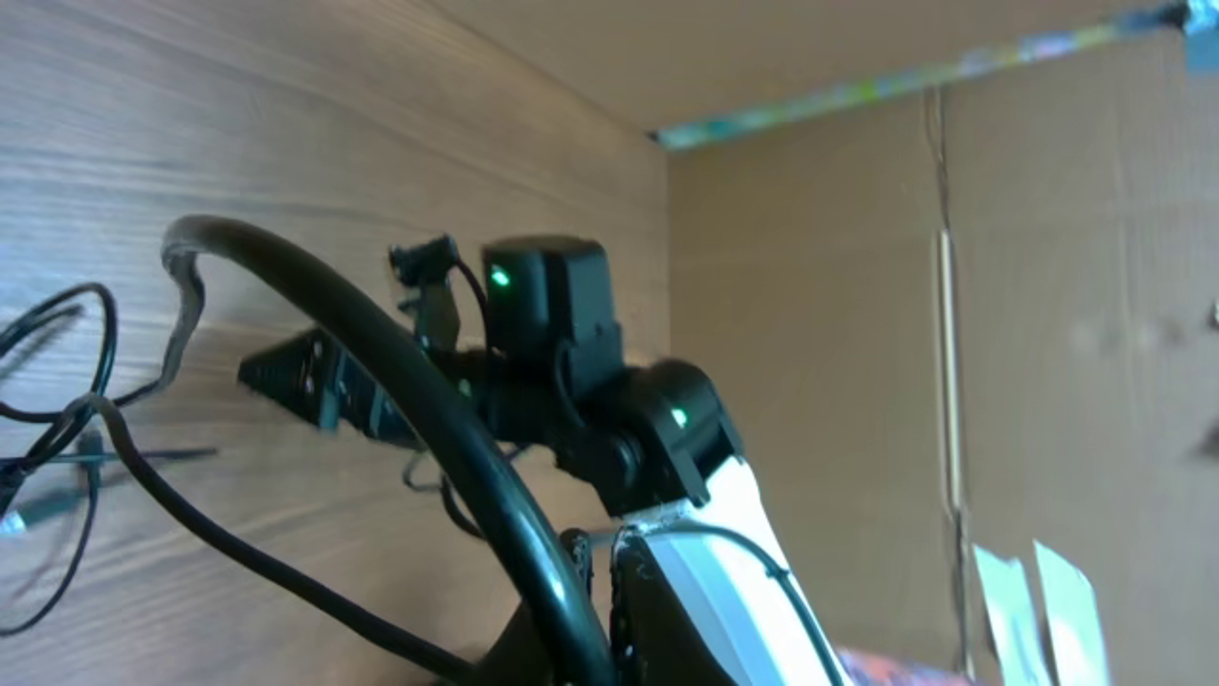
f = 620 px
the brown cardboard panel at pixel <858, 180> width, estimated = 207 millimeters
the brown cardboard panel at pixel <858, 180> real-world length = 418 millimeters
